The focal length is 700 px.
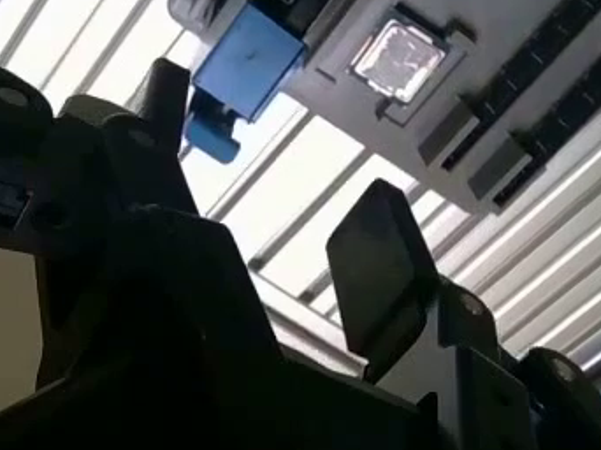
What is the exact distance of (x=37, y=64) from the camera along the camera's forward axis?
1.100 feet

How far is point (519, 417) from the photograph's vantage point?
9.2 cm

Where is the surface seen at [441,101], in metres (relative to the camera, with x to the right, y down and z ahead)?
(0.070, -0.062, 0.350)

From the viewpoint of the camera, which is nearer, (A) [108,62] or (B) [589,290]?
(A) [108,62]

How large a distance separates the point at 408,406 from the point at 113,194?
5.0 cm

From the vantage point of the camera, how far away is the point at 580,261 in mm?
423

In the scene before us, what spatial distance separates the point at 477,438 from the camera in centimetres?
8.5

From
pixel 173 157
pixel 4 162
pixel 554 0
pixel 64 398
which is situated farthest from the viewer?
pixel 554 0

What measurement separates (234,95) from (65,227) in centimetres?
9.3

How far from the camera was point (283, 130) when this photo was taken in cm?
36.4

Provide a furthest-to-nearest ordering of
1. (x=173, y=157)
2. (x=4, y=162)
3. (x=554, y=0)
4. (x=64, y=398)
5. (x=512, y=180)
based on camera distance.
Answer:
(x=512, y=180) → (x=554, y=0) → (x=173, y=157) → (x=4, y=162) → (x=64, y=398)

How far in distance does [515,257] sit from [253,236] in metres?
0.15

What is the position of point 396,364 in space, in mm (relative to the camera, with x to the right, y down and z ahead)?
(16, 23, 118)

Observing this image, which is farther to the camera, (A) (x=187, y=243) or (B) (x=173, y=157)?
(B) (x=173, y=157)

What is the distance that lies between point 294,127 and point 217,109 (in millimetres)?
175

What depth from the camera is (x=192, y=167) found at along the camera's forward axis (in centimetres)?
37.3

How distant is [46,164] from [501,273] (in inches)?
14.32

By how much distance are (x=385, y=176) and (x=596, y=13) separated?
130 mm

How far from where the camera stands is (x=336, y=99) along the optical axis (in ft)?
1.13

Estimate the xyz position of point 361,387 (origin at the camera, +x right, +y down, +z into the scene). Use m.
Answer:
(0.007, 0.020, 0.088)

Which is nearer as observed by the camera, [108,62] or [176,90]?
[176,90]

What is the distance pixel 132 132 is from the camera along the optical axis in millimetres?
113

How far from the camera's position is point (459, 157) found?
0.34 metres
